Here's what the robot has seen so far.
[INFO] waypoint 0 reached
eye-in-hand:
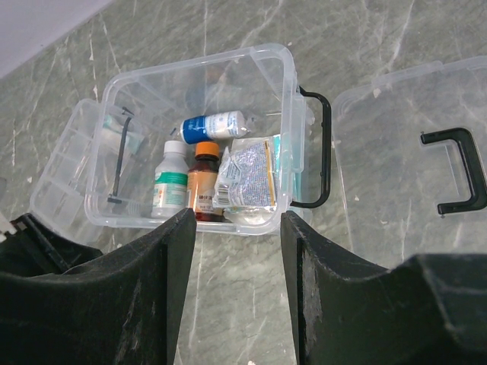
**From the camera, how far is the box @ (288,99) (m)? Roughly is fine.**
0.24

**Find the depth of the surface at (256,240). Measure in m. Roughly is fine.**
0.35

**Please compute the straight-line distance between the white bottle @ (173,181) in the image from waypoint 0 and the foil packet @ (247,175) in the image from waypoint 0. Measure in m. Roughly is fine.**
0.10

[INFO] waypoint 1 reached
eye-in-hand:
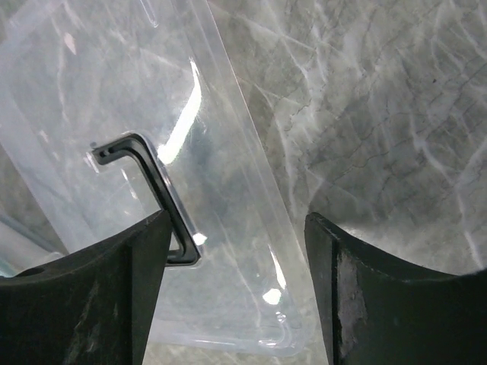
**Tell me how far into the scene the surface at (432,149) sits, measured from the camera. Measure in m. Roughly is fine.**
0.12

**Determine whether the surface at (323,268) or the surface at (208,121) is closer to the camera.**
surface at (323,268)

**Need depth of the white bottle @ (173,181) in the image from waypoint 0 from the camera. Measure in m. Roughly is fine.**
0.37

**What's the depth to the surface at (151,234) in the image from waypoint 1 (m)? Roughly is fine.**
0.12

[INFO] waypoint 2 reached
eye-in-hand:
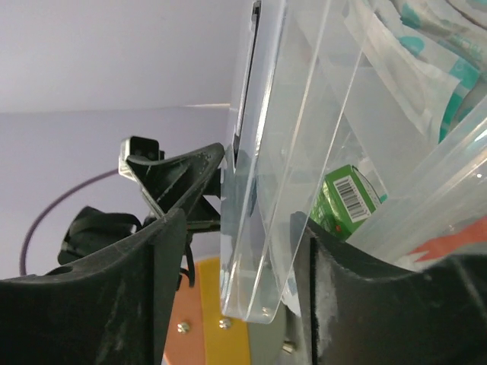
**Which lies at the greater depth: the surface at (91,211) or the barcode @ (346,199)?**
surface at (91,211)

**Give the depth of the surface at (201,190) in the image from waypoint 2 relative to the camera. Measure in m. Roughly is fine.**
0.26

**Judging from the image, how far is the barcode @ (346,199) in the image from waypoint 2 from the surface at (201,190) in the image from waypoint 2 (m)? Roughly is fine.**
0.15

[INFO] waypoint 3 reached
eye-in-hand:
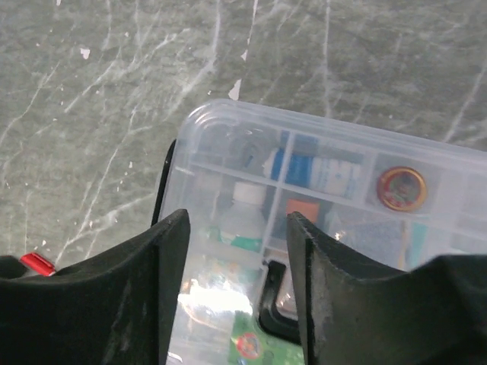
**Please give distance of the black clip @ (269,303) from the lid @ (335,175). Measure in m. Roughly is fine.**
0.08

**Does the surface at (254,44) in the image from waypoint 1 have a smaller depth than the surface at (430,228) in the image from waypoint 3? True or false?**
true

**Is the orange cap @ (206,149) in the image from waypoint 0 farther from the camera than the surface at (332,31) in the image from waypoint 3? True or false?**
true

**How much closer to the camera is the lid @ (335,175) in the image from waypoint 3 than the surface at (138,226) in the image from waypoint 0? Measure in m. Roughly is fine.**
0.12

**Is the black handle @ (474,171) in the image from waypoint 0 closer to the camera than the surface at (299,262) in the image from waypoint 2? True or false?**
false

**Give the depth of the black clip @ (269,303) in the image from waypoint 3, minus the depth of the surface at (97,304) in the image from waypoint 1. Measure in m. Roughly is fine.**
0.08

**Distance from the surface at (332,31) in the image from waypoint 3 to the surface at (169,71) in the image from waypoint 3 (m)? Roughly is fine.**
0.17

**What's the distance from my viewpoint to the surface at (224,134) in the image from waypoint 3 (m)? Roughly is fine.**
0.17

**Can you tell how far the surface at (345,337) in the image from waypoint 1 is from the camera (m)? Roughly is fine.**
0.09

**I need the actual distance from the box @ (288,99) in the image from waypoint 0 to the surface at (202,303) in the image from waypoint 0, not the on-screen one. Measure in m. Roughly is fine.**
0.26

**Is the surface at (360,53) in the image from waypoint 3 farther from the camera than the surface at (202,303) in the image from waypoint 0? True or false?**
false

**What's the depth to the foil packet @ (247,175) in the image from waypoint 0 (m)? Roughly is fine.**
0.32

